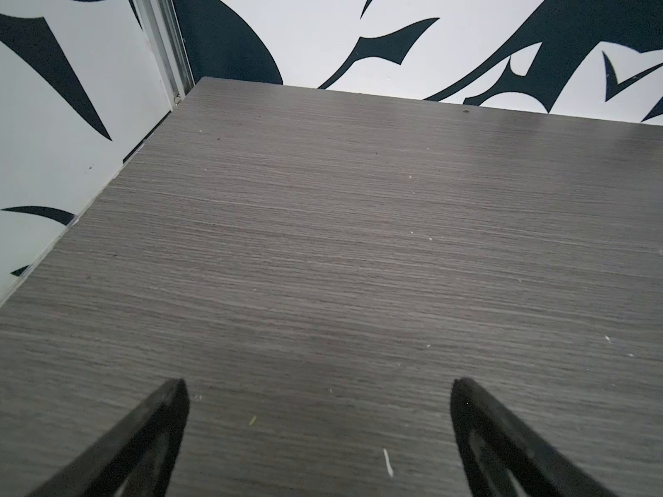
Where along the depth axis is the spot at pixel [8, 125], counting from the camera? 8.4in
Is it the spot at pixel [58, 466] or the spot at pixel [114, 328] that's farther from the camera? The spot at pixel [114, 328]
Could you estimate how far the spot at pixel [457, 388] is from the camera? 3.9in
What depth does the camera see the spot at pixel [257, 358] at? 6.5in
How much distance separates the camera from the spot at pixel [358, 430]? 5.9in
